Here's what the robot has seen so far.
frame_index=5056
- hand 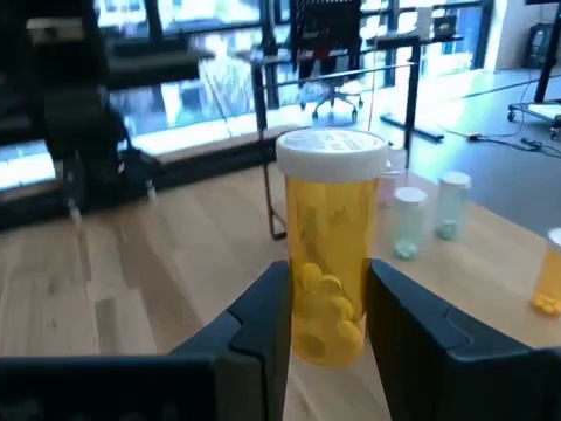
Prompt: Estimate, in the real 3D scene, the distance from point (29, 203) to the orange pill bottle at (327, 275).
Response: 59.5 cm

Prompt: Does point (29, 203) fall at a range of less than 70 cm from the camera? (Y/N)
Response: Y

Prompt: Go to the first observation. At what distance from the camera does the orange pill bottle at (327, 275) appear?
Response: 9.4 cm

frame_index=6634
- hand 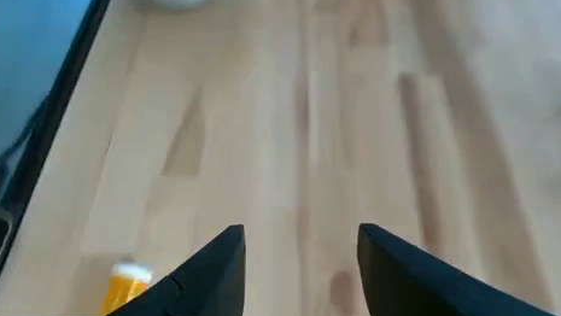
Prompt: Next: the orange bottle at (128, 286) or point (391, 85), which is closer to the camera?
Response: the orange bottle at (128, 286)

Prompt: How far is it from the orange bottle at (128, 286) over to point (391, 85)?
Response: 29.8 cm

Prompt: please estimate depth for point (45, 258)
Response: 28.3 cm

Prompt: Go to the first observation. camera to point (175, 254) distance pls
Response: 45.4 cm

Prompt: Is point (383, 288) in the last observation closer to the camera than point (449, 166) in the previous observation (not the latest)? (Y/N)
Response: Y

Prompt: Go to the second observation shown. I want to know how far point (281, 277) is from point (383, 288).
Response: 20.9 cm

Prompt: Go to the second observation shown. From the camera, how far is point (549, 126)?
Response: 37.3 cm

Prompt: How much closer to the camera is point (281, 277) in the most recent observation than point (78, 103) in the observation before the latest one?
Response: 21.3 cm

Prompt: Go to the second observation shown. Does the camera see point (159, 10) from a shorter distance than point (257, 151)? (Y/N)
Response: N

